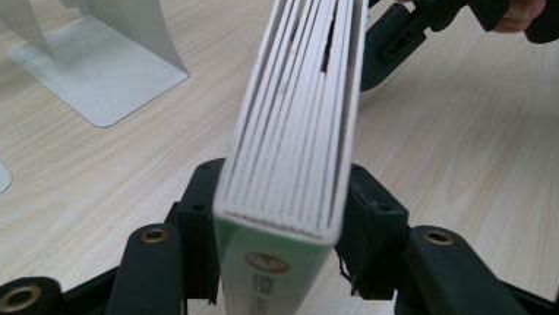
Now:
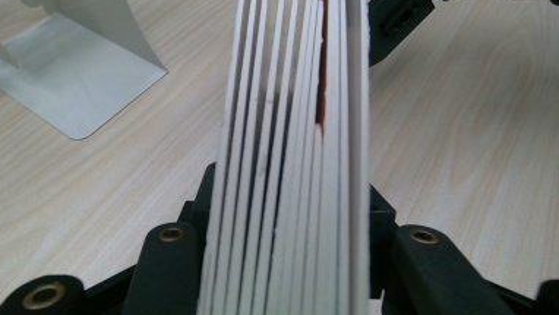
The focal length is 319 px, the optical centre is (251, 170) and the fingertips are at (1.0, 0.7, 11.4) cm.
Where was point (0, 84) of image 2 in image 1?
[33, 72]
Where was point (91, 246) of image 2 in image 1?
[106, 224]
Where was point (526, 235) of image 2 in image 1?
[518, 248]
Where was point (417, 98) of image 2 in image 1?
[420, 120]
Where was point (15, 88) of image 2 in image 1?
[46, 77]
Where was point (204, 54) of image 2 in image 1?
[224, 63]
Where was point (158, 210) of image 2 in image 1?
[173, 196]
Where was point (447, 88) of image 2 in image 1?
[447, 113]
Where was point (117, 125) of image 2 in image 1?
[139, 118]
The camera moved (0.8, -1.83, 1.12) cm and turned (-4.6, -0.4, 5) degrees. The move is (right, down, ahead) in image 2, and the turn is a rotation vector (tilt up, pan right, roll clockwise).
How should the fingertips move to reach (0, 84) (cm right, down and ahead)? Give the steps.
Match in image 1: (33, 72)
Lens distortion: small
Corrected for the turn = (33, 72) rotated by (4.6, 0.4, -5) degrees = (22, 64)
Parallax in x = 22 - 0 = 22 px
Pixels from centre = 22 - 251 = -229 px
Depth = (focal length * move right - pixels from centre * move ahead) / parallax = (319 * 0.8 - (-229) * 1.12) / 22 = (255.2 - (-256.48)) / 22 = 511.68 / 22 = 23.3 cm
Right of the camera ~ -18.6 cm
Down from the camera ~ -6.3 cm
Offset = (right, down, depth) - fingertips = (-18.6, -6.3, 23.3) - (1.0, 0.7, 11.4) = (-19.6, -7.0, 11.9) cm
Between the fingers? no
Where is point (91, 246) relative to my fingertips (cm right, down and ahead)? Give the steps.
Match in image 1: (106, 224)
Lens distortion: small
Corrected for the turn = (106, 224) rotated by (4.6, 0.4, -5) degrees = (114, 210)
Parallax in y = 210 - 246 = -36 px
Pixels from centre = 210 - 170 = 40 px
Depth = (focal length * move down - pixels from centre * move ahead) / parallax = (319 * (-1.83) - 40 * 1.12) / (-36) = (-583.77 - 44.8) / (-36) = -628.57 / (-36) = 17.5 cm
Right of the camera = (x - centre x) * depth / focal length = (91 - 251) * 17.5 / 319 = -8.8 cm
Down from the camera = (y - centre y) * depth / focal length = (246 - 170) * 17.5 / 319 = 4.2 cm
Offset = (right, down, depth) - fingertips = (-8.8, 4.2, 17.5) - (1.0, 0.7, 11.4) = (-9.8, 3.5, 6.1) cm
Between the fingers? no
